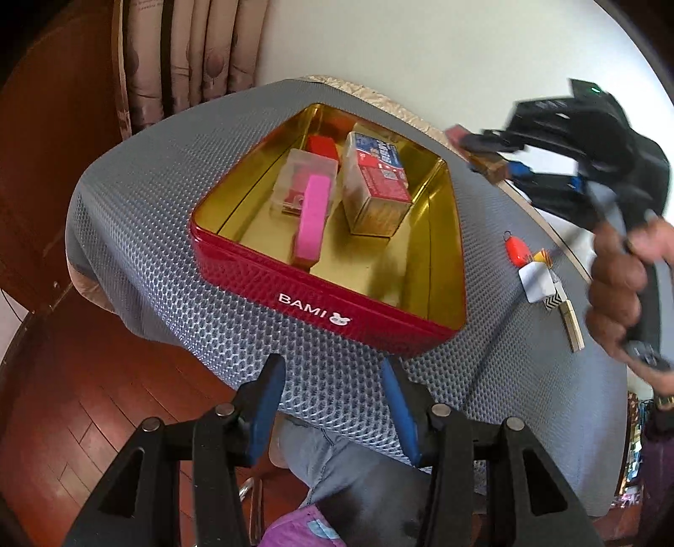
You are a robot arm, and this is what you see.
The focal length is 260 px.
**Which sits closer to the camera, the tin at <320, 301> or the bench at <139, 236>, in this frame?
(A) the bench
(B) the tin**
(B) the tin

**Which is more close to camera, the pink bar at <312, 221> or the small red box at <322, 145>?
(A) the small red box
(B) the pink bar**
(B) the pink bar

**distance from camera to the white cube charger at <536, 282>?
(A) 10.6 in
(B) 16.9 in**
(A) 10.6 in

**By how much does the camera's distance to the red charm at <517, 251> exceed its distance to the spot at pixel <455, 386>?
(A) 4.5 in
(B) 8.2 in
(C) 2.5 in
(D) 1.4 in**
(A) 4.5 in

**what depth is the spot at pixel <494, 388> at
(A) 7.8 in
(B) 3.6 in**
(A) 7.8 in

**Work out how far the spot at pixel <176, 327> is from the camera's viewpoint.
(A) 3.3 in
(B) 13.6 in
(C) 6.7 in
(D) 1.6 in**
(C) 6.7 in

**Tell me by how much the spot at pixel <438, 215> is farther from the camera than the spot at pixel <251, 354>.
(A) 3.5 in
(B) 2.0 in**
(A) 3.5 in

